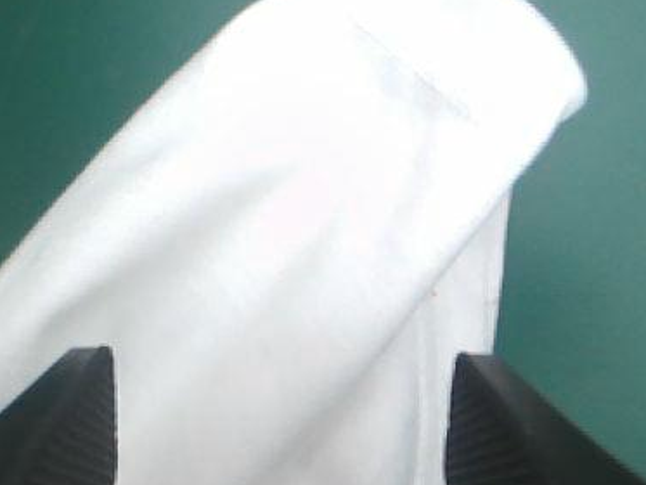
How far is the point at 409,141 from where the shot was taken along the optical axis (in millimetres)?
176

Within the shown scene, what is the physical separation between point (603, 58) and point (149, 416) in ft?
0.395

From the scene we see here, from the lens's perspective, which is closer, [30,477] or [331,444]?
[30,477]

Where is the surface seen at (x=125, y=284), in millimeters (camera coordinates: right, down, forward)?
(-42, 9, 182)

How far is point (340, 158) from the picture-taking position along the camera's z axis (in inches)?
6.96

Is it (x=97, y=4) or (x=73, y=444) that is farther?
(x=97, y=4)

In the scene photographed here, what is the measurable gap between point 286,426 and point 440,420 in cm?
3.3

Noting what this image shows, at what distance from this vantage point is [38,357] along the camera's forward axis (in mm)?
186

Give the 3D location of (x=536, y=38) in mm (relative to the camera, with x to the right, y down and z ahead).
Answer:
(43, -42, 175)

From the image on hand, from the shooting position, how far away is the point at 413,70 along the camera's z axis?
6.88 inches

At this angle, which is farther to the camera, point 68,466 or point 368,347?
point 368,347

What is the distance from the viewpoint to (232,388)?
182 mm

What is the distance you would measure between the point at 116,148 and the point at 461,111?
0.073 meters

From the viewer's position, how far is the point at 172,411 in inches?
7.22

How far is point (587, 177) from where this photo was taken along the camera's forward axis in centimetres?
18.1

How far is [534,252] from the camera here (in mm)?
185

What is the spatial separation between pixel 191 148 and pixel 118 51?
1.14 inches

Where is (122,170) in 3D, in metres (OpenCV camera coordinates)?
(-0.043, -0.015, 0.179)

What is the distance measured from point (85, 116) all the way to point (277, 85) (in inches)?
1.75

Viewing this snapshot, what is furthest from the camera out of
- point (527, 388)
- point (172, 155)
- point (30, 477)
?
point (172, 155)

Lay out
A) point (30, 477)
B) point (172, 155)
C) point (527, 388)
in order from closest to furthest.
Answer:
point (30, 477) → point (527, 388) → point (172, 155)

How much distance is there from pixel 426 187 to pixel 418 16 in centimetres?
3.5

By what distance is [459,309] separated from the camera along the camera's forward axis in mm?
187
